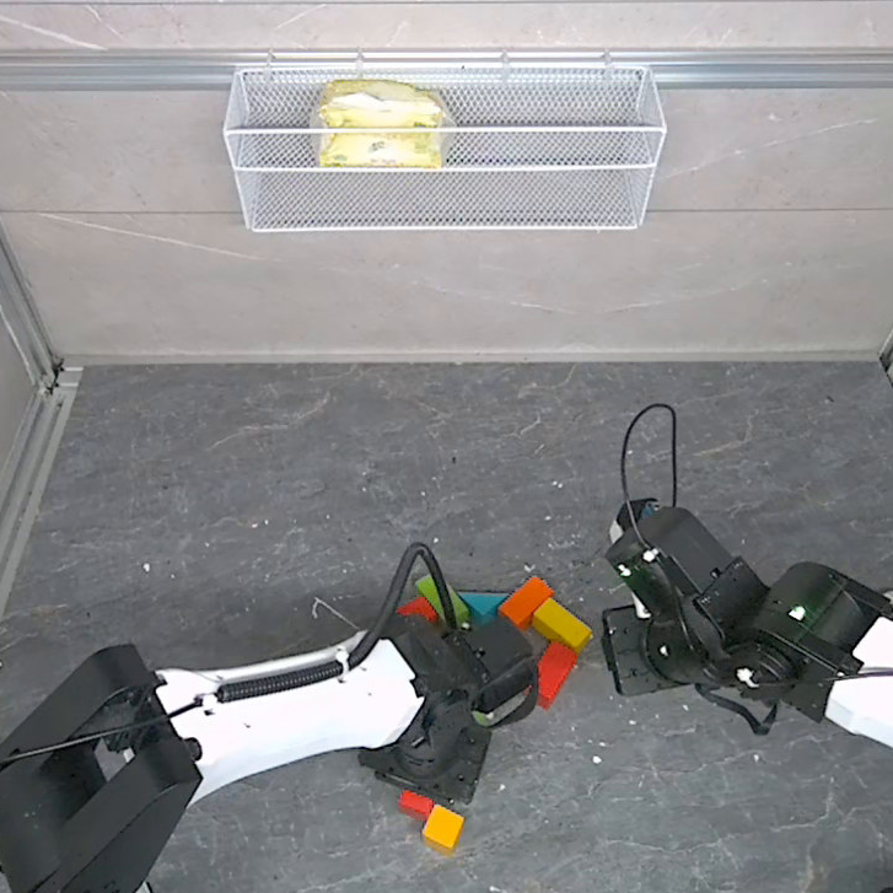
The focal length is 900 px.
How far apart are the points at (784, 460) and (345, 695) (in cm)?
77.4
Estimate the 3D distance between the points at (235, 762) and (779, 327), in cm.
100.4
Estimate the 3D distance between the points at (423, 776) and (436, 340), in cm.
65.7
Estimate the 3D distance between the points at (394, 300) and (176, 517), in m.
0.400
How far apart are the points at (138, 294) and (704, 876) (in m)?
0.945
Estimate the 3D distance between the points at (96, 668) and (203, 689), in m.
0.058
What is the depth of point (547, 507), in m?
1.081
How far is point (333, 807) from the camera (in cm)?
85.7
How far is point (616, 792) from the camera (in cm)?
86.6
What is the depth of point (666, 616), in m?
0.606
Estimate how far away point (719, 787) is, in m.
0.869
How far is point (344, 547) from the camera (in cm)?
104.6
